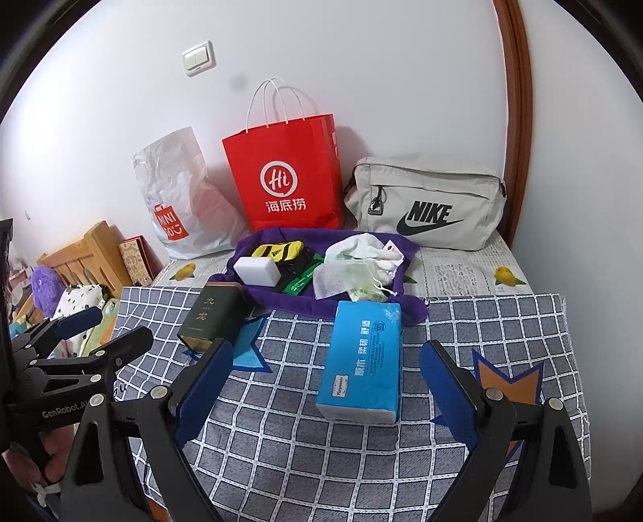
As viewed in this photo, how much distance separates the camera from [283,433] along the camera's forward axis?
0.259m

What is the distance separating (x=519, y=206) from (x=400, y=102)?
1.428 ft

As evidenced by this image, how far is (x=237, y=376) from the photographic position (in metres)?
0.335

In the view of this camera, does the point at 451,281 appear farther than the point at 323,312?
Yes

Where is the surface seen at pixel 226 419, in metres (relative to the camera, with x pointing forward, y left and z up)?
(0.278, 0.137, -0.201)

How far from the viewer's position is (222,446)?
248 millimetres

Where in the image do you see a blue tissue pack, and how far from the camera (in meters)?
(364,357), 0.272 meters

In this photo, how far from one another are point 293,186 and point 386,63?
37.6cm

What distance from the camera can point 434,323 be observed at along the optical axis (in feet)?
1.152

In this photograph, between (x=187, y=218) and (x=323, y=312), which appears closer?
(x=323, y=312)

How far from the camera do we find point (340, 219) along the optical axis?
1.865 ft

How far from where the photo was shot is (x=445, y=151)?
0.528 metres

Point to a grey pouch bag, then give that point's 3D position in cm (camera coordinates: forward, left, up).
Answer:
(426,205), at (45.7, -20.1, 13.6)

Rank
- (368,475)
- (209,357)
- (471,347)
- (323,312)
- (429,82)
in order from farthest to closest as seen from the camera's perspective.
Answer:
(429,82)
(323,312)
(471,347)
(368,475)
(209,357)

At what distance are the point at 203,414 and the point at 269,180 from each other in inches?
19.92

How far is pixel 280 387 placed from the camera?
31.6 cm

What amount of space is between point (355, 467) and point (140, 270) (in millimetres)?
1025

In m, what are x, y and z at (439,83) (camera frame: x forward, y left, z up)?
(0.418, -0.271, 0.455)

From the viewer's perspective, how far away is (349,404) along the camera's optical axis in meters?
0.234
